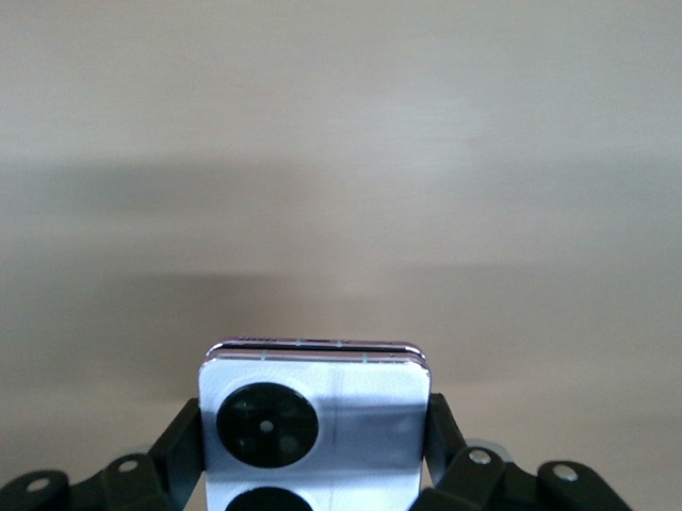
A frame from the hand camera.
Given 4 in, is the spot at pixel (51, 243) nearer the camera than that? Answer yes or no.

No

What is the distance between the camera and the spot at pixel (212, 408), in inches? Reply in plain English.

Close to 5.3 in.

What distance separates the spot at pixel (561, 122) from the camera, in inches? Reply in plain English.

Estimated at 10.5 in.

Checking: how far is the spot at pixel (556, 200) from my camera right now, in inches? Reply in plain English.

Somewhere near 11.0 in.

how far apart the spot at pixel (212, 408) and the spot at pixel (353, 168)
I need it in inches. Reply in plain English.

6.7 in or so.

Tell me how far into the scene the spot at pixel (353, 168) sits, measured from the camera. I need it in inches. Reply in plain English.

Looks like 10.3 in.

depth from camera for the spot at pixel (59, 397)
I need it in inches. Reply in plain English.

Approximately 11.0 in.

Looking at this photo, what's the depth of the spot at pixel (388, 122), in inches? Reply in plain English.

Approximately 10.1 in.

